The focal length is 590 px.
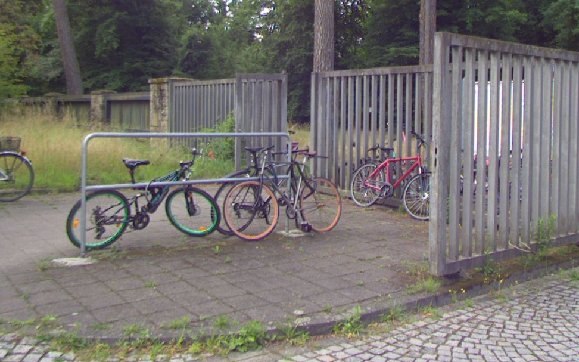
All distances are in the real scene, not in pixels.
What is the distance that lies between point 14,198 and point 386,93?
5820 mm

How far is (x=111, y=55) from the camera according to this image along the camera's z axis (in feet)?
153

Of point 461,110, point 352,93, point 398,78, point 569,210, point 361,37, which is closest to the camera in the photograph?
point 461,110

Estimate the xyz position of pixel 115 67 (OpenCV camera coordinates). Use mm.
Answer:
(-13858, -8809, 47355)

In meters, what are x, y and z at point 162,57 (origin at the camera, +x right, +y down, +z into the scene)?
(-10.72, -10.10, 49.88)

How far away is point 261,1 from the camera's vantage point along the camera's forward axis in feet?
215

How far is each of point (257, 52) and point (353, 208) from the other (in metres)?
37.8

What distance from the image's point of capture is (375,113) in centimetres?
958

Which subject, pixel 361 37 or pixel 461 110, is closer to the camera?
pixel 461 110

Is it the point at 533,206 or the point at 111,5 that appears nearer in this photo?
the point at 533,206

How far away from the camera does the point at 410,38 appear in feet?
122

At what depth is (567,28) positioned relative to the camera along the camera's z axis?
37772 mm

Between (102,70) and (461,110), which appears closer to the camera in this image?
(461,110)

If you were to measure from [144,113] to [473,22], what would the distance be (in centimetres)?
2802

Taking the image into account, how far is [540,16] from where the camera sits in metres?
42.6

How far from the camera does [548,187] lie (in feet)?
20.8

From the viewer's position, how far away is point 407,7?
3893cm

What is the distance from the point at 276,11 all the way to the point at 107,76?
15507 mm

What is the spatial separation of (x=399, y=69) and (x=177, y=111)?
7914 millimetres

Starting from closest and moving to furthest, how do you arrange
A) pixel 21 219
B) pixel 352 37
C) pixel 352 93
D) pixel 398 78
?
pixel 21 219
pixel 398 78
pixel 352 93
pixel 352 37

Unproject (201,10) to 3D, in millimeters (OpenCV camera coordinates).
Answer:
(-11671, -21886, 77640)

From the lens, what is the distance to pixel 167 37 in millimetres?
48602

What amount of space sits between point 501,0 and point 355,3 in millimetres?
10193
